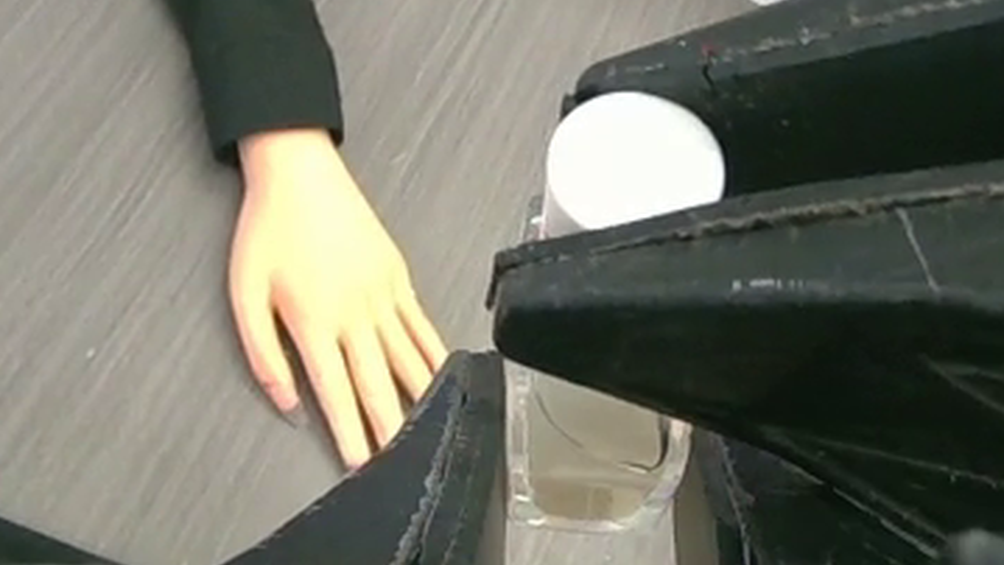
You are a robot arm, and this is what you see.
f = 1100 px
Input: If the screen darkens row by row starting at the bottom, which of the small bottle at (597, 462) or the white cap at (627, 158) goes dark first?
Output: the small bottle
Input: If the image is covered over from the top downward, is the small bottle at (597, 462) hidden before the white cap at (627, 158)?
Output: no
